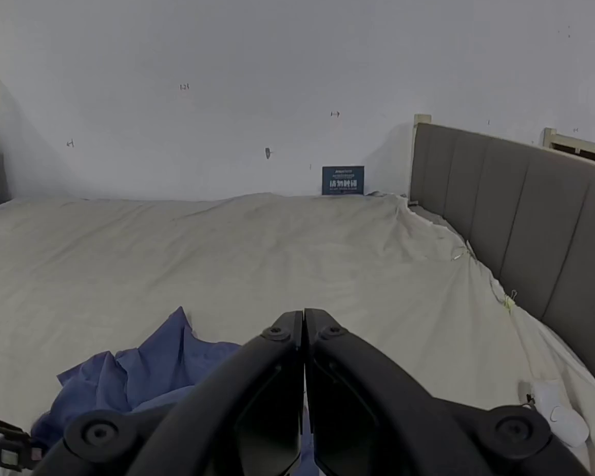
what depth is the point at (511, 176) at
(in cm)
48.7 centimetres.

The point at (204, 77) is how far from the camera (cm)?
99.4 centimetres.

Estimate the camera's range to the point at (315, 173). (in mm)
1176 millimetres.

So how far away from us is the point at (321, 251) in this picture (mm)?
730 millimetres.

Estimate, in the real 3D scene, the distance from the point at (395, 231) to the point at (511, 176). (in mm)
365 millimetres.

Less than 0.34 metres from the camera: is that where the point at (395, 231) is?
Nope.

